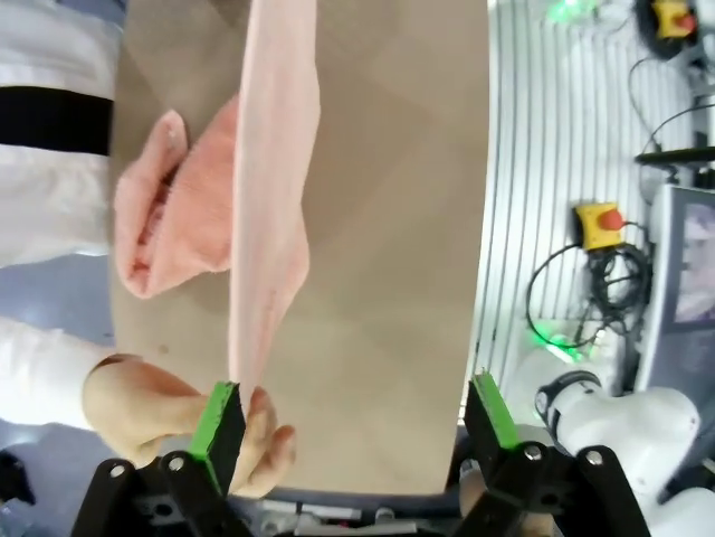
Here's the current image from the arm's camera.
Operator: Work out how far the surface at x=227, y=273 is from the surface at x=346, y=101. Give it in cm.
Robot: 30.7
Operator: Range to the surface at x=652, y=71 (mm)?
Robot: 621
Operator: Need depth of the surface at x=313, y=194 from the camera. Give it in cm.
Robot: 56.4
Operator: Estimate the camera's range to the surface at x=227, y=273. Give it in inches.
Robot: 23.2
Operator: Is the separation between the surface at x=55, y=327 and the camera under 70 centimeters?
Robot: nope
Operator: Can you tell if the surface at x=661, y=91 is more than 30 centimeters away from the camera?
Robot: yep
